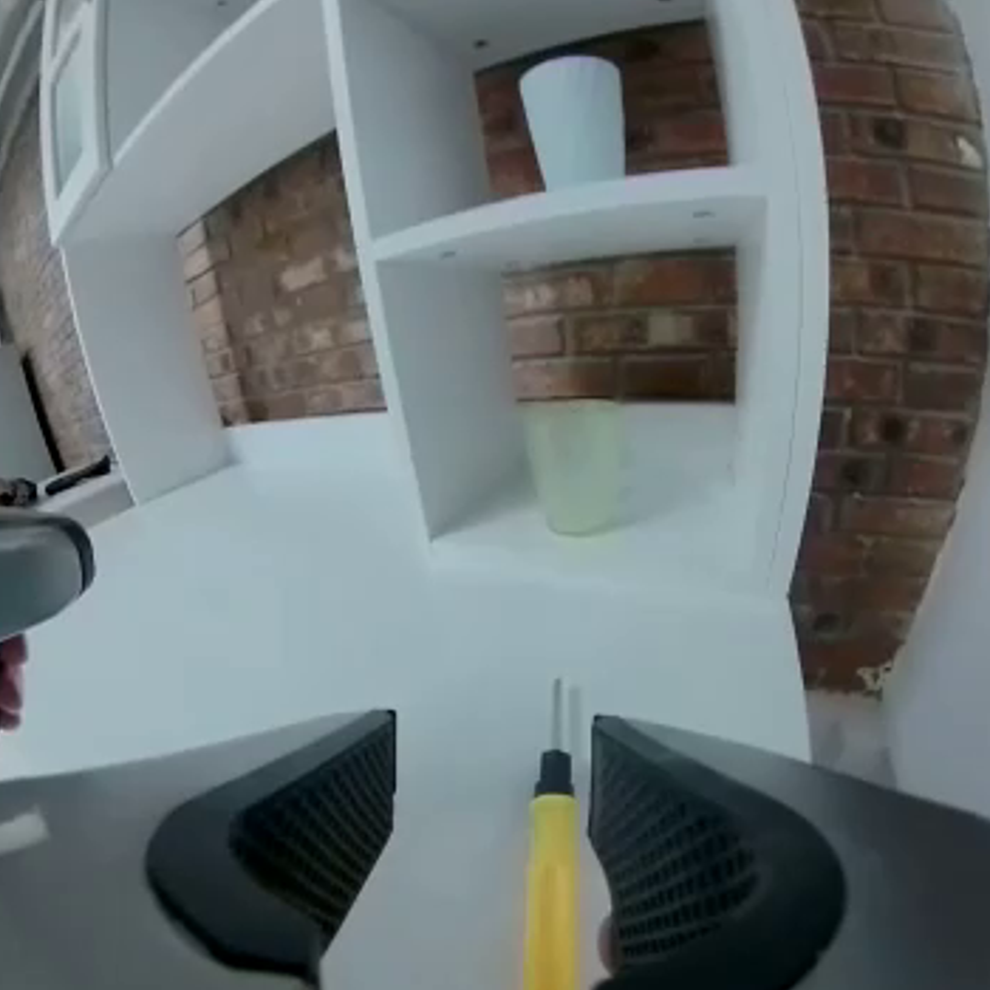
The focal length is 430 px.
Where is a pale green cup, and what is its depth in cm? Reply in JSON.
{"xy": [578, 468], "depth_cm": 32.3}
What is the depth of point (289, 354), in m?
0.77
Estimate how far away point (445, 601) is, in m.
0.32
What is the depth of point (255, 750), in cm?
6.3
